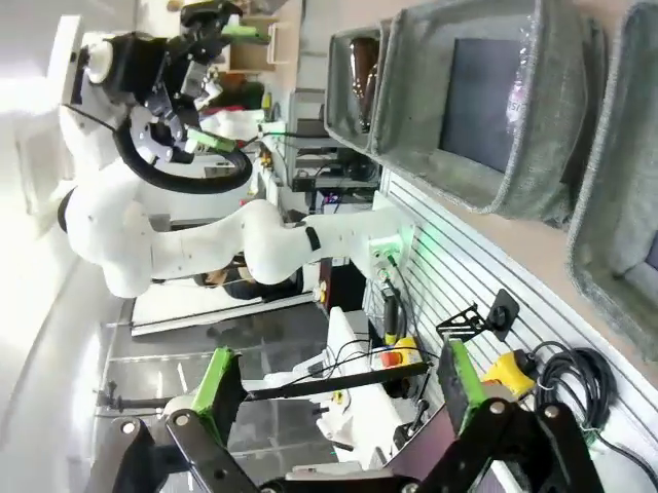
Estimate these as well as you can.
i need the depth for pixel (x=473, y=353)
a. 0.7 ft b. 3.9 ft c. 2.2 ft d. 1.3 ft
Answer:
c
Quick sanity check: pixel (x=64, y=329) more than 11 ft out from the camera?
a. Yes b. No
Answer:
b
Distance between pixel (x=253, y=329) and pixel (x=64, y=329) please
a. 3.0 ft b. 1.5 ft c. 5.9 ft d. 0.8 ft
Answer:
c
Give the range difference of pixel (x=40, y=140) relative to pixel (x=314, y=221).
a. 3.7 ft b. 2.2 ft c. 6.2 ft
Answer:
a
